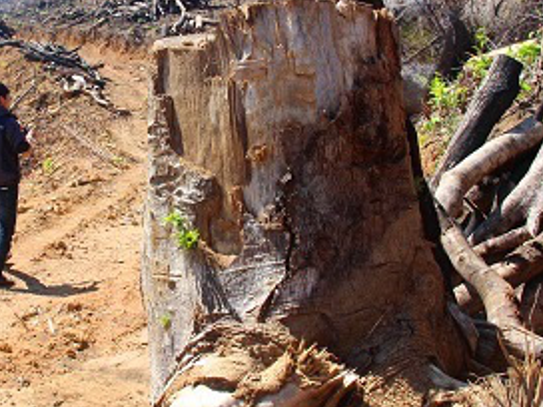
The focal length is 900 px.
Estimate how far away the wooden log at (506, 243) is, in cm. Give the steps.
Opposite edges: (479, 255), (528, 231)
True size ≈ 26.8 cm
Size in the image = √((528 - 479)² + (255 - 231)²) = 55 px
Depth = focal length × true size / size in the image = 900 × 26.8 / 55 = 438.5 cm
